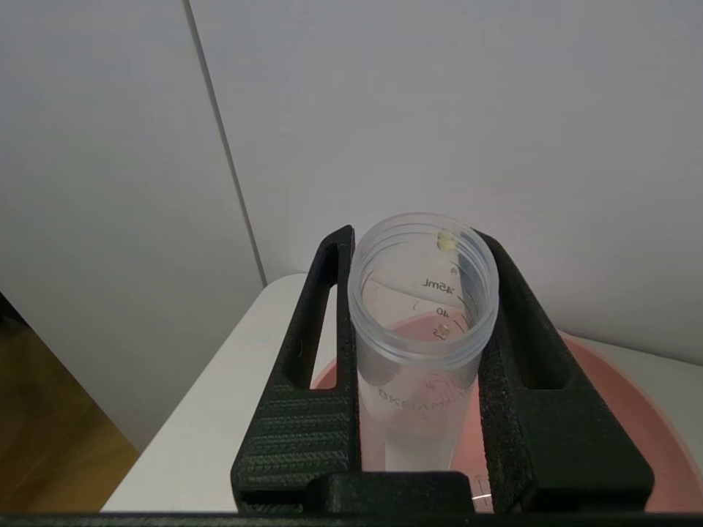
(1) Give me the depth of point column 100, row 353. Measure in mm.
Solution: 611 mm
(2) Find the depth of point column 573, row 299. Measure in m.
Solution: 0.283 m
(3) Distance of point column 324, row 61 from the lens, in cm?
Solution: 23.4 cm
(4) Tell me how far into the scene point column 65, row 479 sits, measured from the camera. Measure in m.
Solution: 1.104 m
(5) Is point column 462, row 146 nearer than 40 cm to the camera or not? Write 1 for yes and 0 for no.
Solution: 1
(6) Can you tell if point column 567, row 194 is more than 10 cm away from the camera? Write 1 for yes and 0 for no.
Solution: 1
